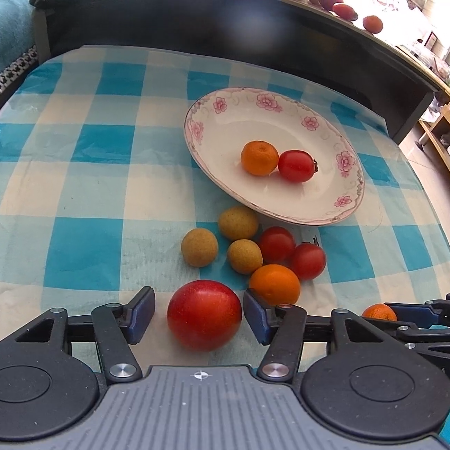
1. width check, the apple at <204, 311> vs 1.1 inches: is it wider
Yep
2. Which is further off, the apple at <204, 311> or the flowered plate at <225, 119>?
The flowered plate is the more distant one.
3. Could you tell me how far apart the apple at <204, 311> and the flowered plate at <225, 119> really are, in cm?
Roughly 20.9 centimeters.
